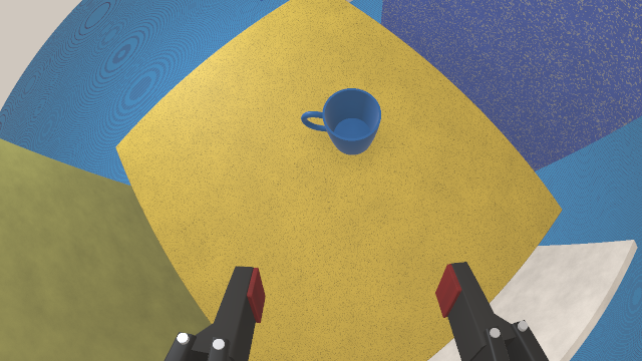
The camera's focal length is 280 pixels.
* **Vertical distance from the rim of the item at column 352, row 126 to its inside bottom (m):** 0.085
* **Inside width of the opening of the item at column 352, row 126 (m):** 0.079
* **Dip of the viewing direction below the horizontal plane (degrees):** 76
